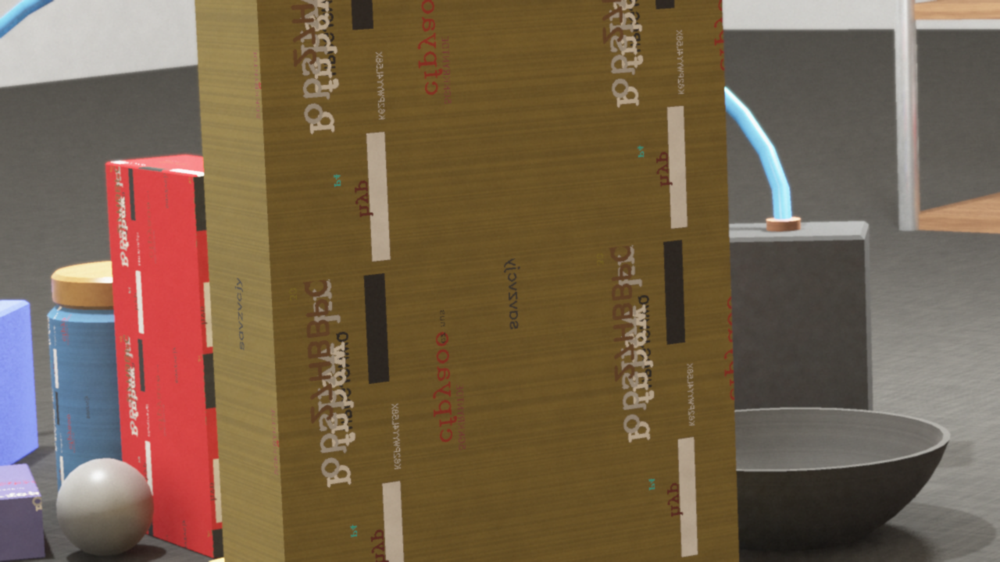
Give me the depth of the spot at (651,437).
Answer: It's 1.140 m away.
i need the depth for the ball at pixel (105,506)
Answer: That's 1.329 m.
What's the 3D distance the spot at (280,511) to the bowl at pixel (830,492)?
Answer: The distance is about 0.294 m.
